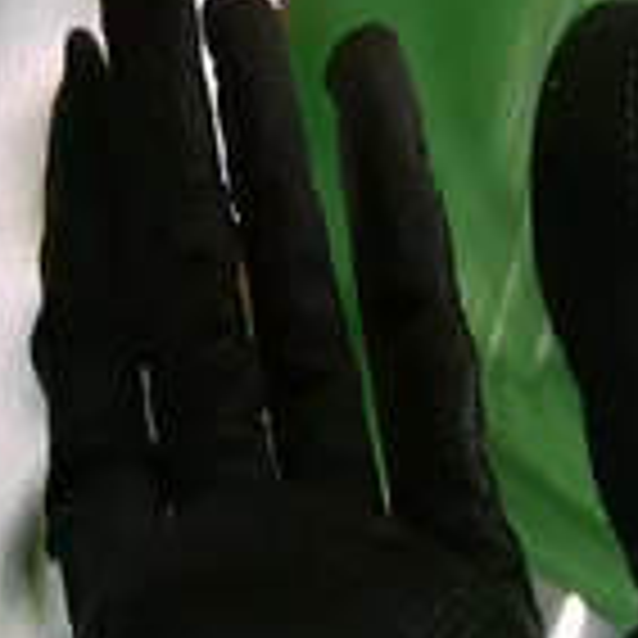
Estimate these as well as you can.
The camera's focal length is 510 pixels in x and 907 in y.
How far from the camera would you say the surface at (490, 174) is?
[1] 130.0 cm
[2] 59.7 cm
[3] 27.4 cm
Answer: [1]
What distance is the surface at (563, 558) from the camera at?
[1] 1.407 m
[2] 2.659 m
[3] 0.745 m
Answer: [1]
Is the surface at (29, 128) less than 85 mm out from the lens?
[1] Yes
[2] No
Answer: [2]
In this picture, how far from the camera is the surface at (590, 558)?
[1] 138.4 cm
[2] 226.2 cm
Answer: [1]
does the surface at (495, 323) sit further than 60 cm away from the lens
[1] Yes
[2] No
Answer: [1]
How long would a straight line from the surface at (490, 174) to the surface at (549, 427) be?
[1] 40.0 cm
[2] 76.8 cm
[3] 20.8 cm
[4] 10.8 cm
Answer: [1]
